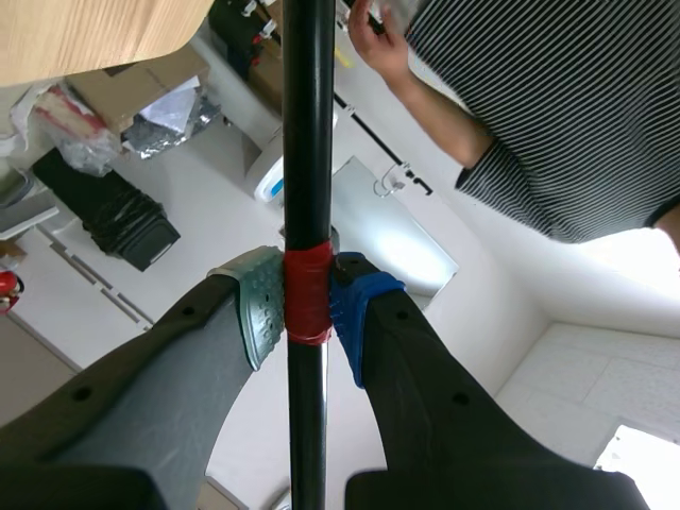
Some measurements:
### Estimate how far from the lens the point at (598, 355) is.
211 centimeters

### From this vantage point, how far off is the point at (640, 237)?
160 centimeters

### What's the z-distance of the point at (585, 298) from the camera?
217 centimeters

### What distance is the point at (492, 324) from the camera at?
252 centimeters

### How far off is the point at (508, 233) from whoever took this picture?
225 centimeters

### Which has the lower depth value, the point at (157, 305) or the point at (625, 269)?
The point at (625, 269)

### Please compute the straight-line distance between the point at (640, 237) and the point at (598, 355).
79 centimeters

